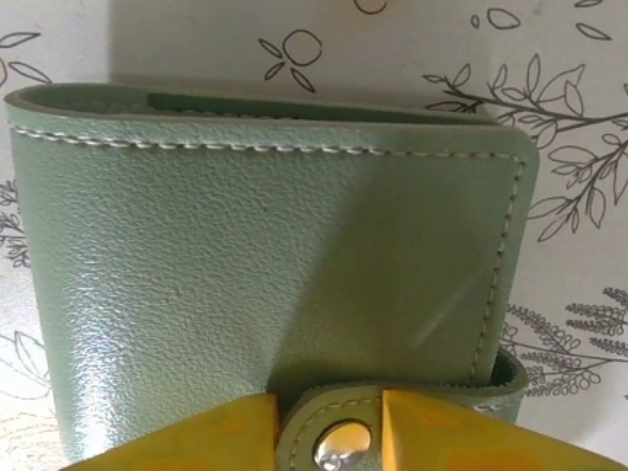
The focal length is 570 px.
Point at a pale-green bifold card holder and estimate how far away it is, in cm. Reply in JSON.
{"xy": [314, 255], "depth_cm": 7.9}
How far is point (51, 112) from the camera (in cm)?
7.2
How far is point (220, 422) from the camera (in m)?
0.079
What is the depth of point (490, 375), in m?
0.091
